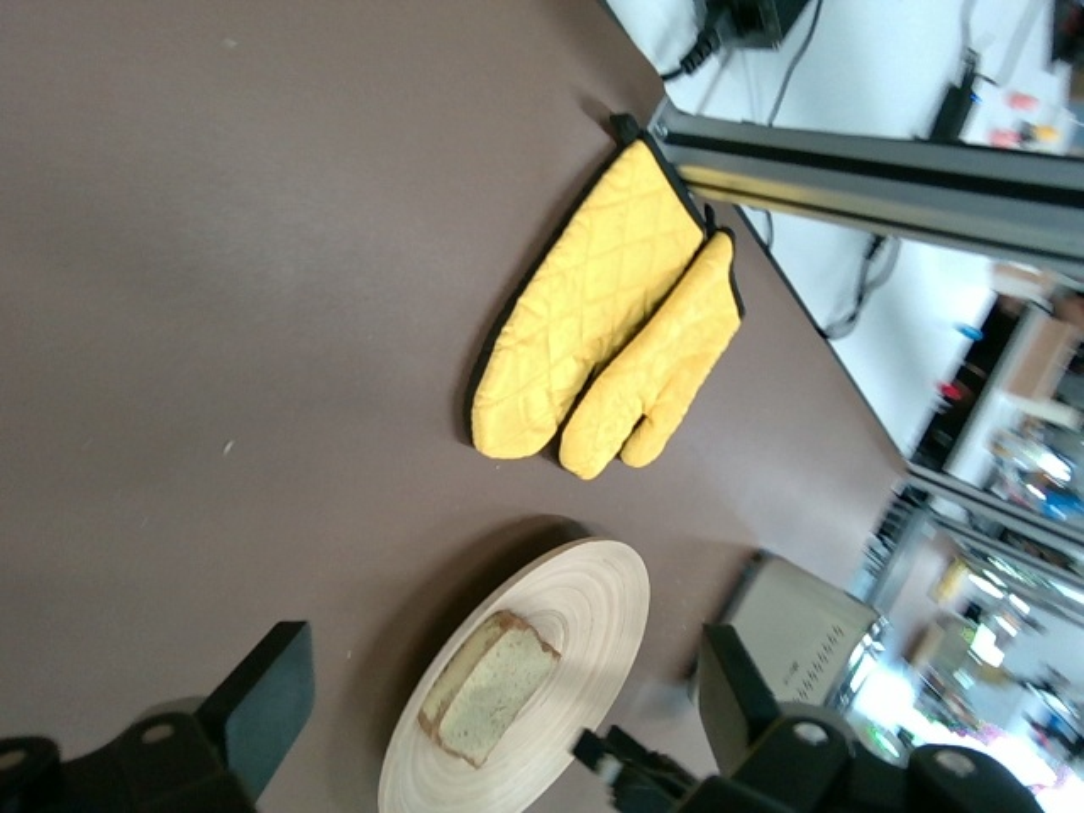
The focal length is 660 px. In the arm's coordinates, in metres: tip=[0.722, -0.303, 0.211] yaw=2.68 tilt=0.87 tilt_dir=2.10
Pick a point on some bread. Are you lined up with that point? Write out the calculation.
Bread: at (502, 664)
Where the gripper would land if it went straight down: (188, 388)
Gap right in the picture ≈ 0.136 m
Gap up in the picture ≈ -0.272 m
Picture right, in the arm's axes = (cos(yaw), sin(yaw)) = (cos(2.68), sin(2.68)) = (-0.895, 0.445)
Picture up, in the arm's axes = (-sin(yaw), cos(yaw)) = (-0.445, -0.895)
Move = gap right × picture right + gap up × picture up = 0.136 × (-0.895, 0.445) + (-0.272) × (-0.445, -0.895) = (-0.001, 0.304) m
Target = tip + move = (0.722, -0.303) + (-0.001, 0.304) = (0.721, 0.001) m
Length of the move = √((-0.001)² + 0.304²) = 0.304 m
Lined up (within 0.02 m)? 0.304 ≥ 0.02, so no
